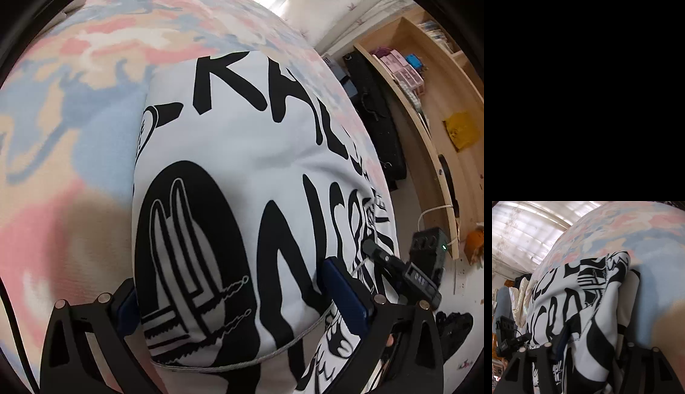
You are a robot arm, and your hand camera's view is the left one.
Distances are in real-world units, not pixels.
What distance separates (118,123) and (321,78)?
22.03 inches

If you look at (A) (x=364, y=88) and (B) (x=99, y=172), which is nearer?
(B) (x=99, y=172)

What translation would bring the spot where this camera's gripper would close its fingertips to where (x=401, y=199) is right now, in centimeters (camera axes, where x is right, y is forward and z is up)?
(89.3, 61.9, 6.6)

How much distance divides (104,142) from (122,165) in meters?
0.03

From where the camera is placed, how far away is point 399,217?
75.6cm

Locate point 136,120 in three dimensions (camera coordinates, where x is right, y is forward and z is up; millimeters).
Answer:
(-88, 127, 71)

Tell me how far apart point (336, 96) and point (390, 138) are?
1.359ft

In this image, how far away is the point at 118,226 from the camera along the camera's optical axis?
0.336 ft

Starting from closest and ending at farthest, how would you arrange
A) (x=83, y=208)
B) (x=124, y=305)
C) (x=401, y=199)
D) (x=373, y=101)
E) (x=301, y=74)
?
1. (x=124, y=305)
2. (x=83, y=208)
3. (x=301, y=74)
4. (x=373, y=101)
5. (x=401, y=199)

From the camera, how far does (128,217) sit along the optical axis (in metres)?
0.11

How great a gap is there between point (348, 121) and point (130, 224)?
56.3 cm

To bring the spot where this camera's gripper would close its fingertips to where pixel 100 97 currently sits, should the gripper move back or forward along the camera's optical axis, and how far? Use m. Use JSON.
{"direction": "back", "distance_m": 0.023}

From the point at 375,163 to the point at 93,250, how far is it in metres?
0.65

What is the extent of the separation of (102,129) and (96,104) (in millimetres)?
29

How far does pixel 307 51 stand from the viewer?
1.565ft

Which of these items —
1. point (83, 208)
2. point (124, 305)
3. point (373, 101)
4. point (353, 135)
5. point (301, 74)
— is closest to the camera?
point (124, 305)

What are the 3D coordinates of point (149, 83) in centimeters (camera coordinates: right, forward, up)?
(-8.7, 13.3, 11.6)

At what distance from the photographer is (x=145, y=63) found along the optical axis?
12.7cm

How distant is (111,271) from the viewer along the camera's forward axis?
9.1 cm

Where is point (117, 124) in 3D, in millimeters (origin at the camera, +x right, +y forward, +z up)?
(-101, 118, 67)

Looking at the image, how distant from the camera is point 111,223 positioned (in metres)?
0.10

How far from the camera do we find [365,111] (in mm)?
668

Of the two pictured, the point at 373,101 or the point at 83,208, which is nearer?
the point at 83,208

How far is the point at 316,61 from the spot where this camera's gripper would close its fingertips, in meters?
0.71

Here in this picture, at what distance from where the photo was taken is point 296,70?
34.5cm

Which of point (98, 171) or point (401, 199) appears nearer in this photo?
point (98, 171)

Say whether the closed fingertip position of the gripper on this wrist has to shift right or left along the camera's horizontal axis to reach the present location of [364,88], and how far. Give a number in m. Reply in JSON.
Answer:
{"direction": "right", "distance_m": 0.604}
